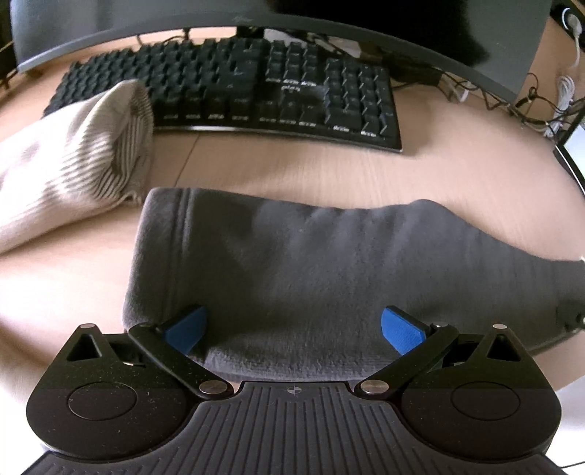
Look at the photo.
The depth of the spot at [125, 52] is 22.3 centimeters.
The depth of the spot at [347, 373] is 13.3 centimeters.
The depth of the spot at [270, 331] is 13.9 centimeters.
